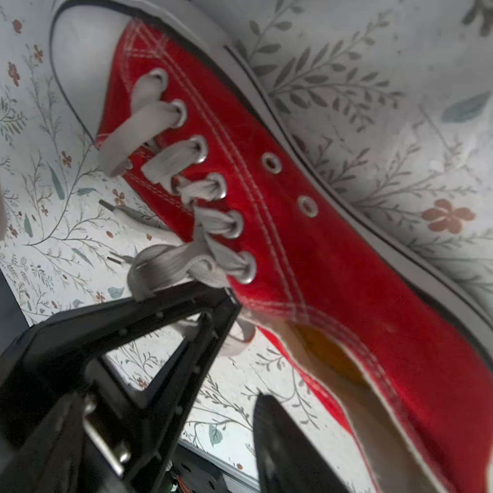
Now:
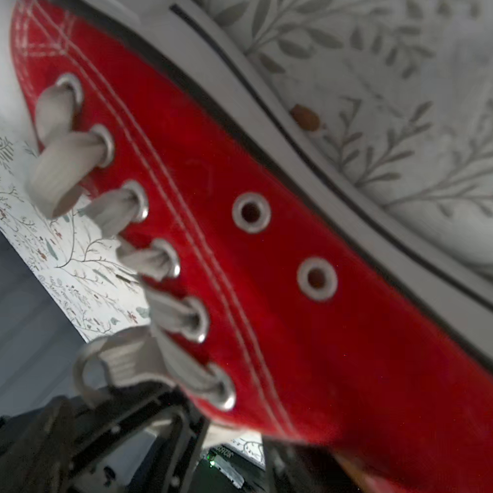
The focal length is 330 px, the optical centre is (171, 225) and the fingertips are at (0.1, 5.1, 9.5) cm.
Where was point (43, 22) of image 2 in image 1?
[147, 37]
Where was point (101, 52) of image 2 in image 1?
[184, 61]
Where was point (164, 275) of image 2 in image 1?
[213, 197]
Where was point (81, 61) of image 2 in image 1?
[170, 63]
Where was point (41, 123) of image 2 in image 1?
[136, 94]
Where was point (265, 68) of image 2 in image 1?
[278, 107]
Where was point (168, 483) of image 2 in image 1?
[191, 371]
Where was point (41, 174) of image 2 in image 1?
[131, 126]
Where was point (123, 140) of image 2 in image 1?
[194, 110]
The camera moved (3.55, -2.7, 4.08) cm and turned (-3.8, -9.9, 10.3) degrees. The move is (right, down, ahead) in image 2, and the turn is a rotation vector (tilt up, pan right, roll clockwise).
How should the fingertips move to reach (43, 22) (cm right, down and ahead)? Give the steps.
Match in image 1: (147, 37)
Lens distortion: small
With the camera's turn undone = (147, 37) rotated by (3.8, 9.9, -10.3) degrees = (168, 11)
Parallax in x = 168 − 43 = 125 px
Pixels from centre = 168 − 171 = -3 px
Depth = (focal length × move right − pixels from centre × move ahead) ÷ parallax = (330 × 3.55 − (-3) × 4.08) ÷ 125 = (1171.5 − (-12.24)) ÷ 125 = 1183.74 ÷ 125 = 9.5 cm
Right of the camera ≈ -3.6 cm
Down from the camera ≈ -5.4 cm
From the fingertips = (right, down, depth) − fingertips = (-3.6, -5.4, 9.5) − (0.1, 5.1, 9.5) = (-3.7, -10.5, 0.0) cm
Between the fingers? no
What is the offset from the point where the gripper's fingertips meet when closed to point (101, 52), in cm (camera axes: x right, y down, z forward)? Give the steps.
Match in image 1: (184, 61)
Lens distortion: small
With the camera's turn undone = (184, 61) rotated by (3.8, 9.9, -10.3) degrees = (210, 25)
Parallax in x = 210 − 101 = 109 px
Pixels from centre = 210 − 171 = 39 px
Depth = (focal length × move right − pixels from centre × move ahead) ÷ parallax = (330 × 3.55 − 39 × 4.08) ÷ 109 = (1171.5 − 159.12) ÷ 109 = 1012.38 ÷ 109 = 9.3 cm
Right of the camera ≈ -1.9 cm
Down from the camera ≈ -4.5 cm
From the fingertips = (right, down, depth) − fingertips = (-1.9, -4.5, 9.3) − (0.1, 5.1, 9.5) = (-2.0, -9.6, -0.2) cm
Between the fingers? no
